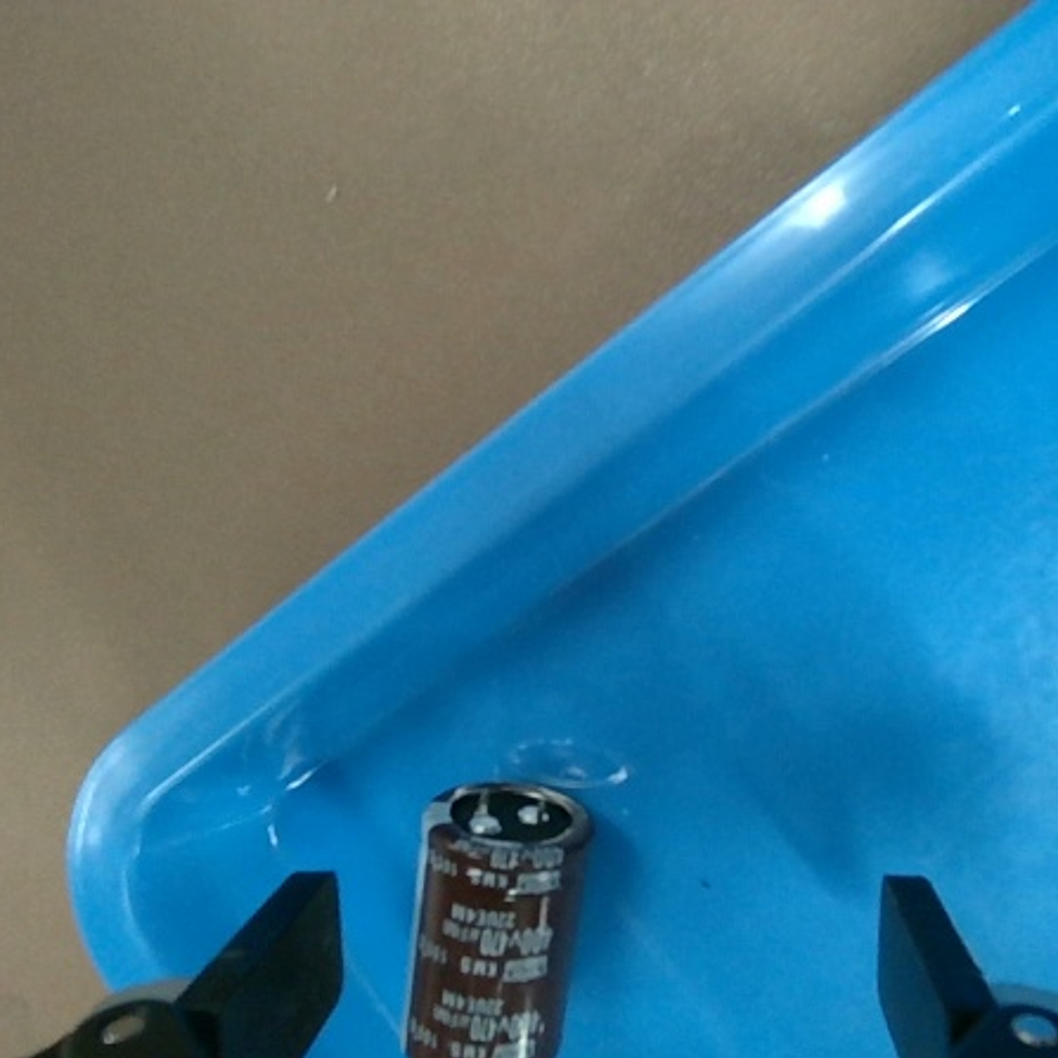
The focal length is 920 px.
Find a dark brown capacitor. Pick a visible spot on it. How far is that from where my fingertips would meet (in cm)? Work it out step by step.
Where the fingertips would meet: at (610, 925), depth ≈ 16.4 cm
Dark brown capacitor: at (502, 938), depth ≈ 15.2 cm
Ahead = object depth − fingertip depth = 15.2 − 16.4 = -1.2 cm
Right of the fingertips ≈ -1.7 cm
Down from the fingertips ≈ -0.3 cm
Total distance = √(ahead² + right² + down²) = √((-1.2)² + (-1.7)² + (-0.3)²) = 2.1 cm
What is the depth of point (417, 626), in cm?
15.2
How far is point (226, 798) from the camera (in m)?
0.171
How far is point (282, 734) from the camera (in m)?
0.163
